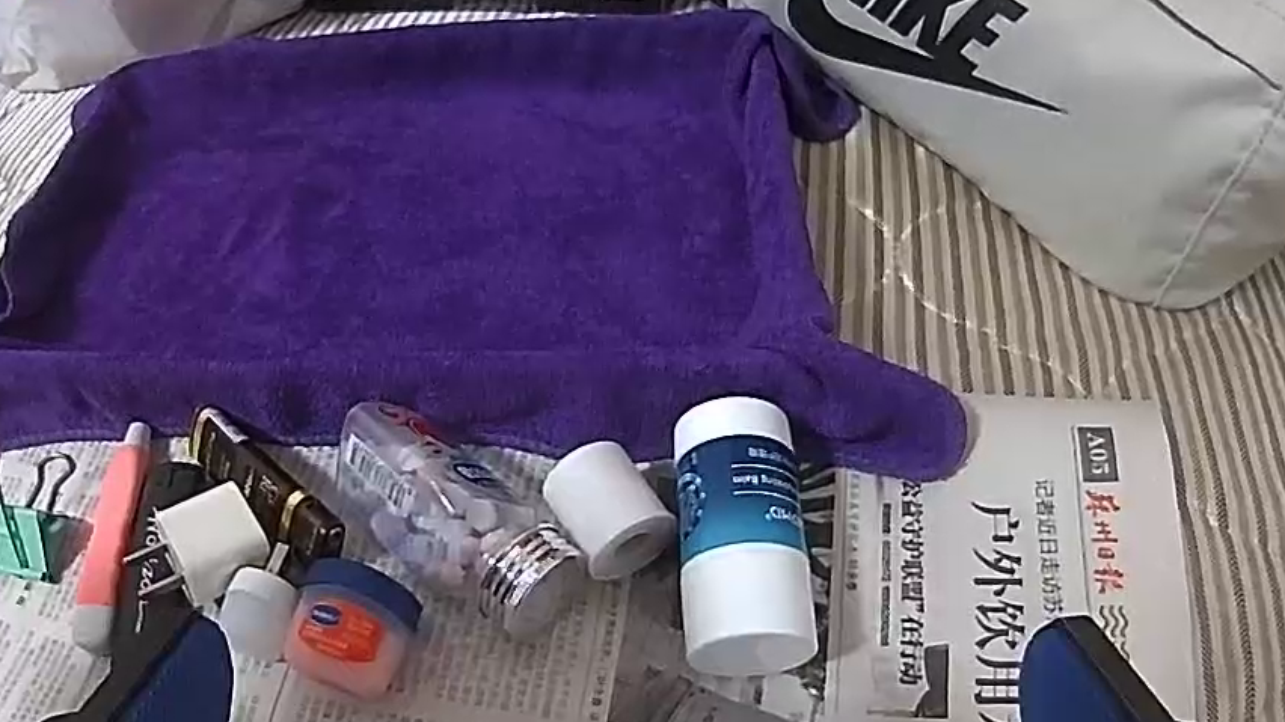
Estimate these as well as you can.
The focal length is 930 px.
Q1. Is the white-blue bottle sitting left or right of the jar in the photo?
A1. Right

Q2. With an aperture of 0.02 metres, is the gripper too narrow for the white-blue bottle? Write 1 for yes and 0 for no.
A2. 1

